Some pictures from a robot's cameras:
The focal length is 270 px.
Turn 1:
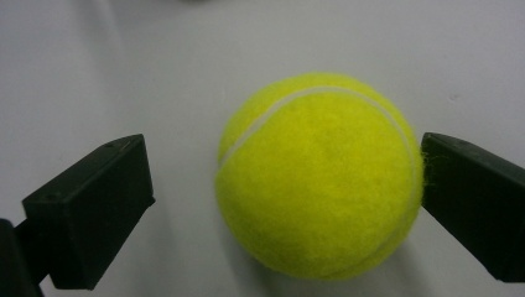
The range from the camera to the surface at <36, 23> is 18.3 centimetres.
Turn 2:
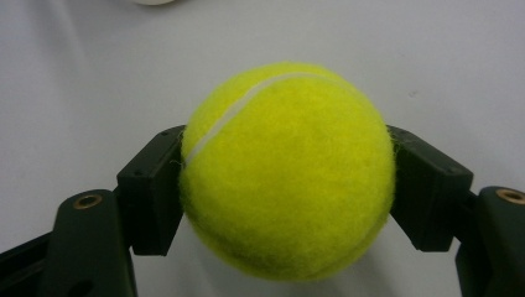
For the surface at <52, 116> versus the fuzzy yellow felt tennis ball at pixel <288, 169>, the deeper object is the surface at <52, 116>.
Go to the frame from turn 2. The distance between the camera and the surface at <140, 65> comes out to 15.9 centimetres.
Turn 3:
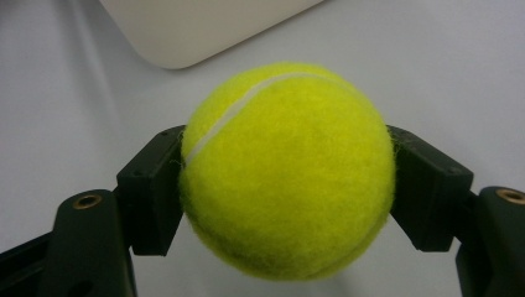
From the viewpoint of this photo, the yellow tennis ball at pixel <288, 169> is 7.1 centimetres away.
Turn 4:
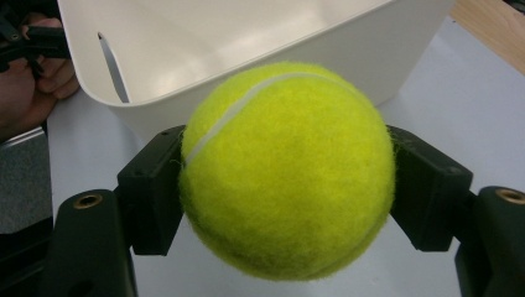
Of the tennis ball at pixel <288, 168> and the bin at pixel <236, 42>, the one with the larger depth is the bin.
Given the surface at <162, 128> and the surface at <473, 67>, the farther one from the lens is the surface at <473, 67>.
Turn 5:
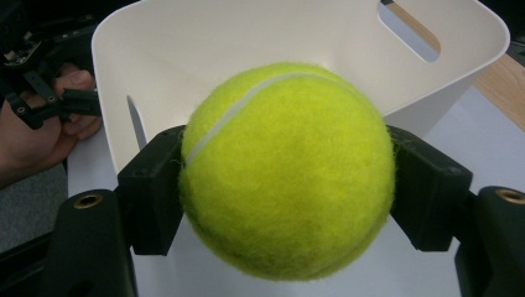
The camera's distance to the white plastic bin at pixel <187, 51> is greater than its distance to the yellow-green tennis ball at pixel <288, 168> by 20.1 centimetres.
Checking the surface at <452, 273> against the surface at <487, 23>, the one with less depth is the surface at <487, 23>.
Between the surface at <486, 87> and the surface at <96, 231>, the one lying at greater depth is the surface at <486, 87>.
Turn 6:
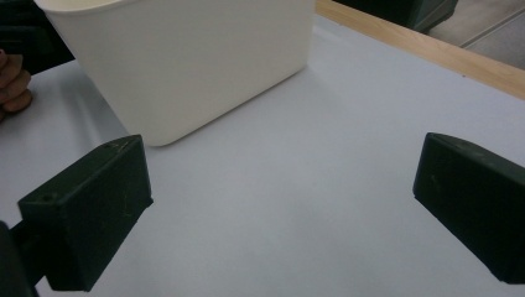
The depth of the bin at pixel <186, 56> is 22.7 centimetres.
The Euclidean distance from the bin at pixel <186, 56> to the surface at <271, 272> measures 18.6 centimetres.
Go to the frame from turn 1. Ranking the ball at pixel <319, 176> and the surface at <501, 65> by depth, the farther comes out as the surface at <501, 65>.
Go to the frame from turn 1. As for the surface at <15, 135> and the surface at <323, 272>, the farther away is the surface at <15, 135>.
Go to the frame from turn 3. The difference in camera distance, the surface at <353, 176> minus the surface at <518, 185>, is -8.6 centimetres.
